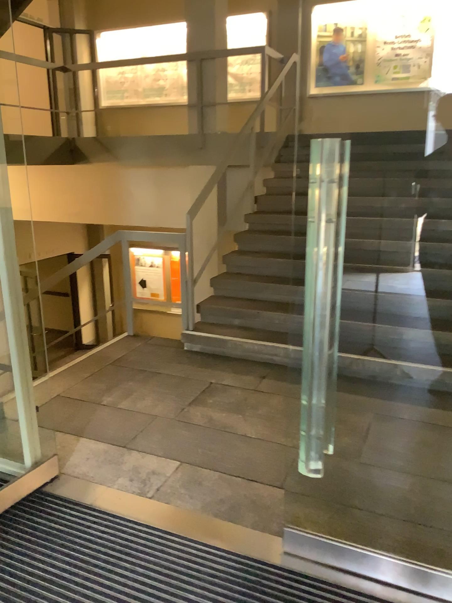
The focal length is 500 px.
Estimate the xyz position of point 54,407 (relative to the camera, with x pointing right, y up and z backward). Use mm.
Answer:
(-1074, -708, -3139)

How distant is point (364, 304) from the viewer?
154 inches

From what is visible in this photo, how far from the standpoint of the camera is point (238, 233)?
4.97m

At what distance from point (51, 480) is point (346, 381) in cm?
201

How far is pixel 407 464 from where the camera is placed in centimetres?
253

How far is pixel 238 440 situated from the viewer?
2748mm

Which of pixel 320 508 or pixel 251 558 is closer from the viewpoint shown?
pixel 251 558

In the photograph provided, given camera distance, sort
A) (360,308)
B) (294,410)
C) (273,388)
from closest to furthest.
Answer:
1. (294,410)
2. (273,388)
3. (360,308)

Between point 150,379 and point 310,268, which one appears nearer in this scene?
point 310,268

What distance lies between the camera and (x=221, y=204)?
4797 mm

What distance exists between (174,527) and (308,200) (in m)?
1.46

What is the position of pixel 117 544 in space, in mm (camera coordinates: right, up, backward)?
(-427, -992, -1988)

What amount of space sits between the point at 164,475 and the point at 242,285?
7.47ft

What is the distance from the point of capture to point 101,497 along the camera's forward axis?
89.1 inches

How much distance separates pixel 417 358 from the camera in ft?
11.5

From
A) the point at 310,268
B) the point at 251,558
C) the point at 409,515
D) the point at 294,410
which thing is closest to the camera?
the point at 310,268

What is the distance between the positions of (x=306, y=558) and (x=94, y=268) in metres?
3.16

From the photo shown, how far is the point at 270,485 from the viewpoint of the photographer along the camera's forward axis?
2367 mm

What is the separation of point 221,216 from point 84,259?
133 cm

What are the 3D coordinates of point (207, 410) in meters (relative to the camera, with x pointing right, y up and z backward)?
(-0.11, -0.71, -3.09)

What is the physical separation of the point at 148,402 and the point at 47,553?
1.29 meters

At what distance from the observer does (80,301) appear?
177 inches

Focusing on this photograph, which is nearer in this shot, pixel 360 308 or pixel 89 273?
pixel 360 308
